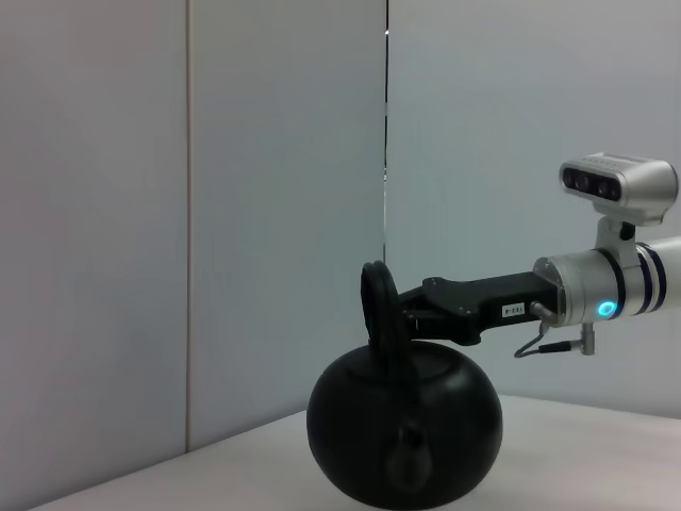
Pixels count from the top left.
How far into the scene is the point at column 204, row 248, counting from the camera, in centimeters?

Roughly 65.4 cm from the viewpoint.

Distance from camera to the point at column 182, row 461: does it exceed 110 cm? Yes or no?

no

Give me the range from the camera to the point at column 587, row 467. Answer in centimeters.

60.6 cm.

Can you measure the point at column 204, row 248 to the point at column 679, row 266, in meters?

0.425 m or so.

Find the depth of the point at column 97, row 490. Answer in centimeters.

54.7 cm.

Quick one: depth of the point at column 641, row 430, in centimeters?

Estimated at 72.6 cm.

